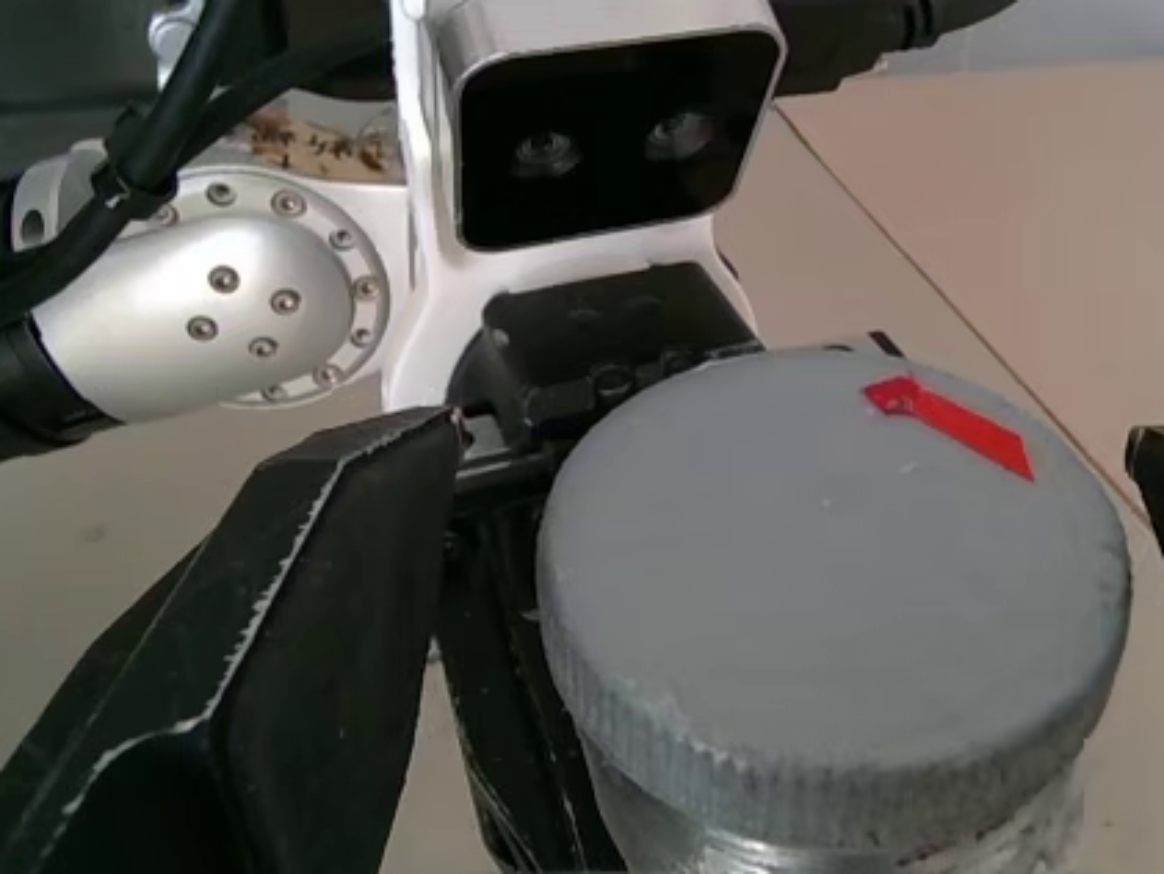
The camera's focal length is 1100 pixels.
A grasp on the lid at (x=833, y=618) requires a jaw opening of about 0.048 meters.
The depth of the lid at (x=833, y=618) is 0.084 meters.
